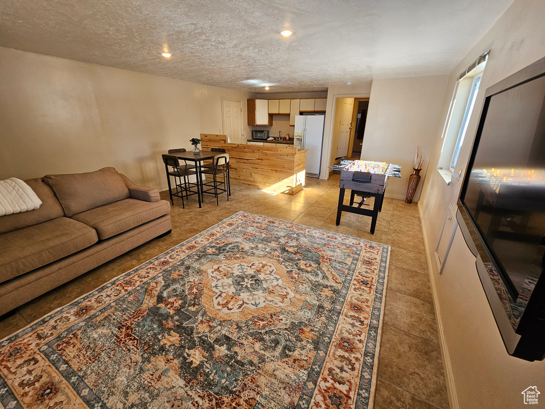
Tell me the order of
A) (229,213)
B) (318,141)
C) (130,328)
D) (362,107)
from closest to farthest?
(130,328)
(229,213)
(318,141)
(362,107)

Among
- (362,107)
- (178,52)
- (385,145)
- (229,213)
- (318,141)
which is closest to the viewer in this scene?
(178,52)

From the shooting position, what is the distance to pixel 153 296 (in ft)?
6.31

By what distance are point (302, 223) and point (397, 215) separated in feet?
6.02

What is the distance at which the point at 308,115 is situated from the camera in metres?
6.20

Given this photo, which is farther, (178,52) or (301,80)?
(301,80)

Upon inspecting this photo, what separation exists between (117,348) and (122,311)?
36cm

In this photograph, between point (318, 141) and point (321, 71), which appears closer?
point (321, 71)

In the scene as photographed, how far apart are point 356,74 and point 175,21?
3.16 metres

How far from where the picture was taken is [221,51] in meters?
2.84

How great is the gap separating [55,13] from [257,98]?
19.3 feet

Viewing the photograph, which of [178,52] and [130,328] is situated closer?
[130,328]

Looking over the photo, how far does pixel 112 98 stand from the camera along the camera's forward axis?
12.6 feet

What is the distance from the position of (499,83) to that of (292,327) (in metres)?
2.01

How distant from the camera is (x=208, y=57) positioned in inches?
122

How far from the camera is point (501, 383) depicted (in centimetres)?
85

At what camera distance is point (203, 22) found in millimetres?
1980

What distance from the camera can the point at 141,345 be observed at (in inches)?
59.0

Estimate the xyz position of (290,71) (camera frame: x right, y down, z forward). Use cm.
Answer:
(32, -236, 383)

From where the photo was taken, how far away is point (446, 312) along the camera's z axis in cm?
161

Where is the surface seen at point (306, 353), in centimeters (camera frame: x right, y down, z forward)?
(23, 101, 147)

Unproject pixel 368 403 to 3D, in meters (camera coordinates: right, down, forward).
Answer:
(0.54, 1.12, 1.22)

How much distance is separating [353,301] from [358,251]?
0.88m
